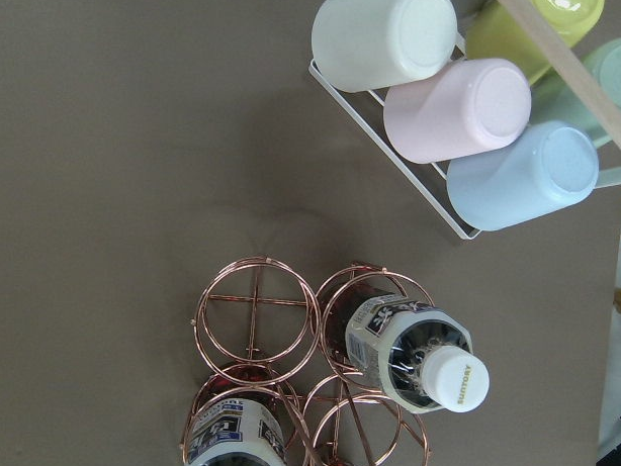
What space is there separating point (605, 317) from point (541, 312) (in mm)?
75

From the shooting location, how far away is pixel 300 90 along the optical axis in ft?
1.468

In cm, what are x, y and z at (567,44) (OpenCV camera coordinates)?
(18.8, -13.8, 34.6)

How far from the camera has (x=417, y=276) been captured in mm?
464

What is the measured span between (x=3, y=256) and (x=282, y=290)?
9.68 inches

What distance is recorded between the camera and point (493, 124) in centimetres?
32.1

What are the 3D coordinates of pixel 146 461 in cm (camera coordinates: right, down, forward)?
(-14.9, 20.8, 42.3)

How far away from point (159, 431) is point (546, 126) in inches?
15.97

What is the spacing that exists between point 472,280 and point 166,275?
11.73 inches

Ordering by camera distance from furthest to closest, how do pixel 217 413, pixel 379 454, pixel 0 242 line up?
1. pixel 379 454
2. pixel 0 242
3. pixel 217 413

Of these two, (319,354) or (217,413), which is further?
(319,354)

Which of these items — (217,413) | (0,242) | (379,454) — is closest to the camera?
(217,413)

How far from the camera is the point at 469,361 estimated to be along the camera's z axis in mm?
243

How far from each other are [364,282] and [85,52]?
1.078 feet

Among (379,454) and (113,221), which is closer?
(113,221)

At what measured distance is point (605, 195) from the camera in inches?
19.56

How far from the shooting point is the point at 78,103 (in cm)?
41.5

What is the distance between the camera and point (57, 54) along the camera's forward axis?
0.413 metres

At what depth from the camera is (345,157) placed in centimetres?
45.4

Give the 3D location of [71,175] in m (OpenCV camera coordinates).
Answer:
(-0.211, -0.051, 0.414)

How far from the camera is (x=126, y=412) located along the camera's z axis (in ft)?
1.379

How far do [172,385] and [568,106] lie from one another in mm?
409
